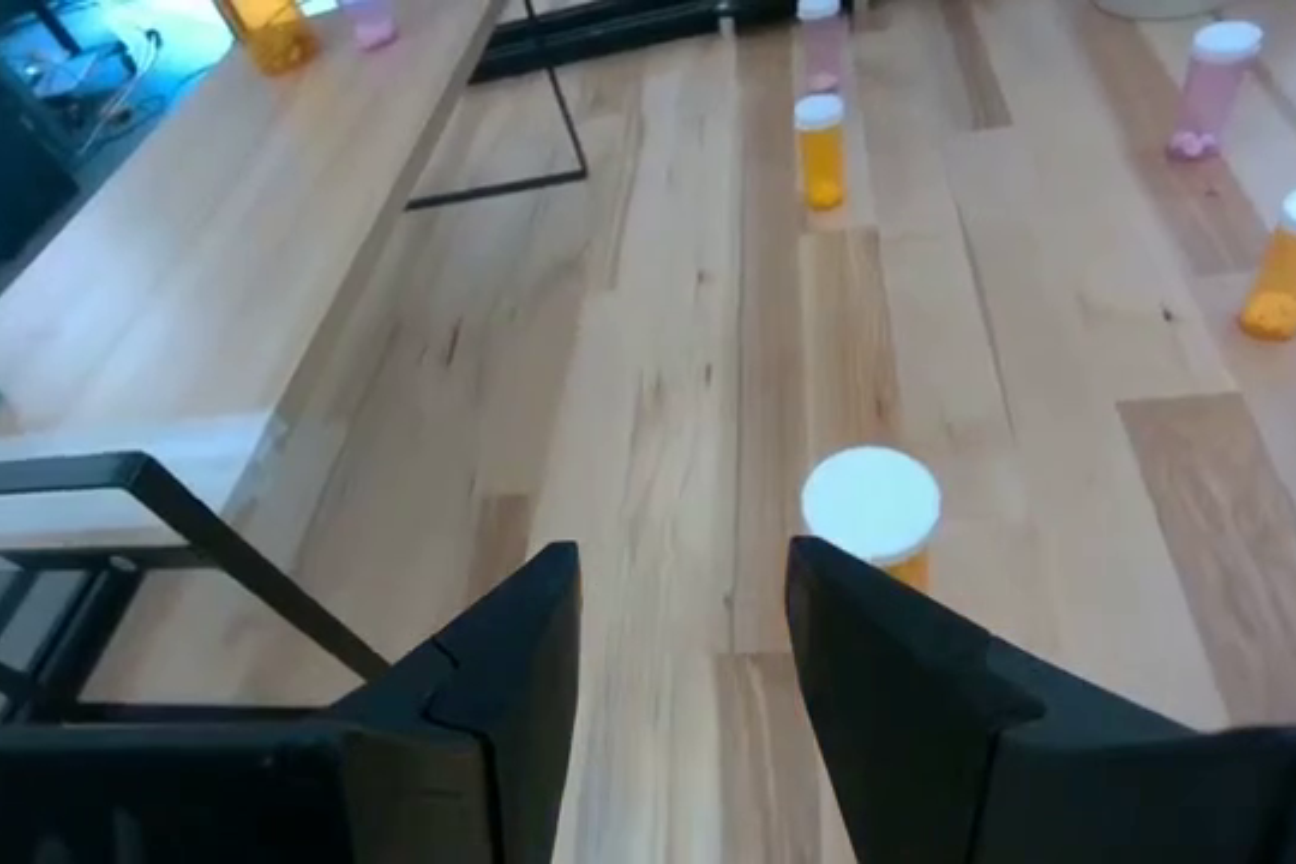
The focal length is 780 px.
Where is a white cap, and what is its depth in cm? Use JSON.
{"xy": [872, 490], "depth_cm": 26.4}
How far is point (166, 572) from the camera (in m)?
0.42
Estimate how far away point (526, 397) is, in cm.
43.8
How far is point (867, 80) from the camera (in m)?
0.56
